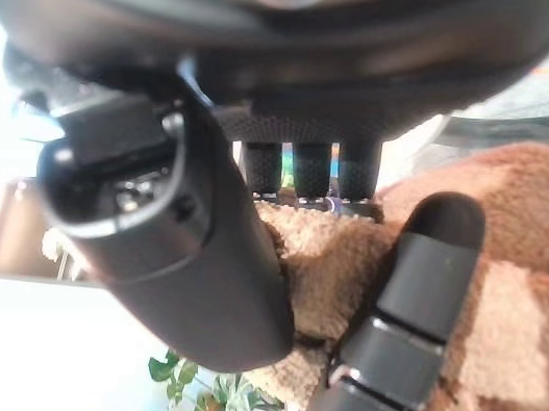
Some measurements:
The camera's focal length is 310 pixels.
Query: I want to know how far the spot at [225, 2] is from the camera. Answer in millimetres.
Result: Looking through the camera, the spot at [225, 2] is about 45mm away.
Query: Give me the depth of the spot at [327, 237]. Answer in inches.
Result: The spot at [327, 237] is at a depth of 4.0in.
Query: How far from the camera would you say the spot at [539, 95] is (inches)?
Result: The range from the camera to the spot at [539, 95] is 24.6in.
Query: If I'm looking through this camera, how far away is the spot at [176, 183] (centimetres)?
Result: The estimated depth of the spot at [176, 183] from the camera is 5.5cm.
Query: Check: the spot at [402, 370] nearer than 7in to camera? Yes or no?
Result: yes
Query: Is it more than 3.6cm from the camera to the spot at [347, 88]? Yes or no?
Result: yes
